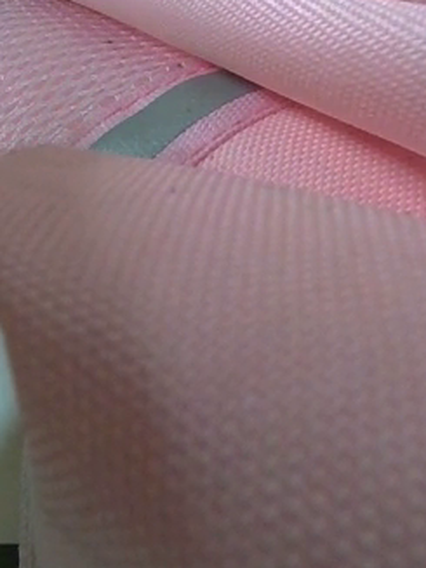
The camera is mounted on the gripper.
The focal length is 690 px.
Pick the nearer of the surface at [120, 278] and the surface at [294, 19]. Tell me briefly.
It's the surface at [120, 278].
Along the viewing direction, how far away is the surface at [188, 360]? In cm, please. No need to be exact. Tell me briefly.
Its depth is about 6 cm.
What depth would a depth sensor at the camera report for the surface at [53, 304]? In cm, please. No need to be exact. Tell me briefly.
It's about 6 cm away.
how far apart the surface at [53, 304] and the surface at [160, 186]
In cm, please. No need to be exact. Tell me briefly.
They're about 2 cm apart.
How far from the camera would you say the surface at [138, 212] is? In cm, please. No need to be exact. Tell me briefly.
About 7 cm.
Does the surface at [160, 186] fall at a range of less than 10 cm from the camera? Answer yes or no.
yes
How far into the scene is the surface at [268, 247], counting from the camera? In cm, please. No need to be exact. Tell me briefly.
Approximately 7 cm.
